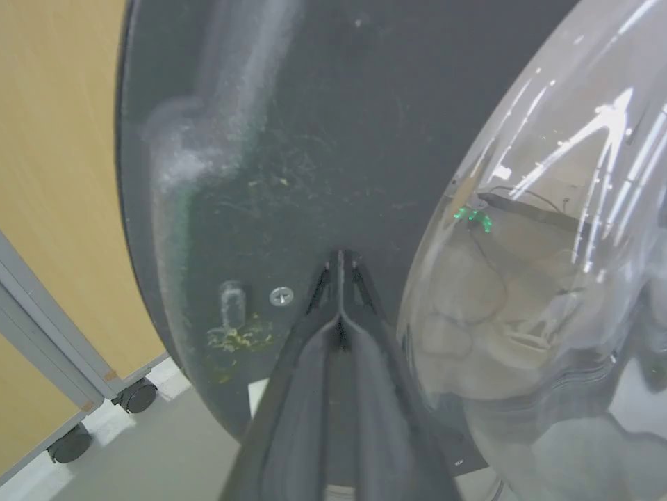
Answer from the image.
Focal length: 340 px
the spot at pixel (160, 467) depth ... 24 in
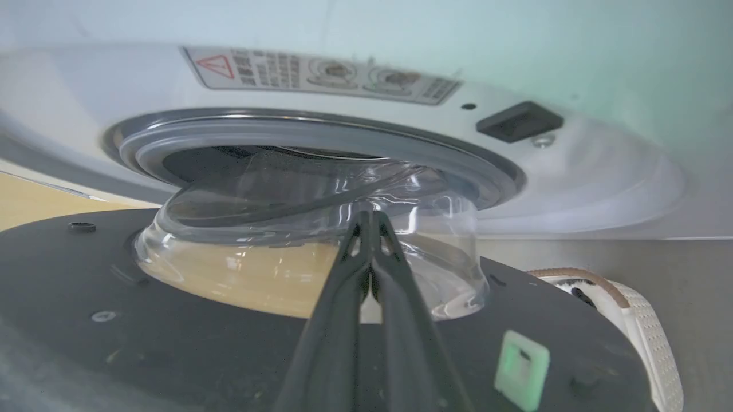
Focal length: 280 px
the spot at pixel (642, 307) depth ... 13 in
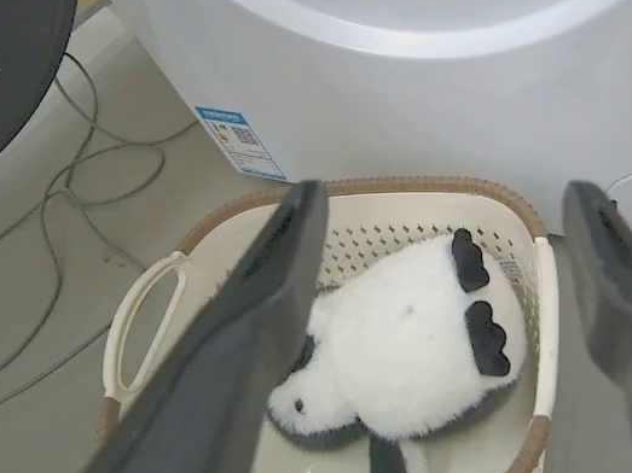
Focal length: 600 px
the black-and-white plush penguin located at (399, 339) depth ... 16 in
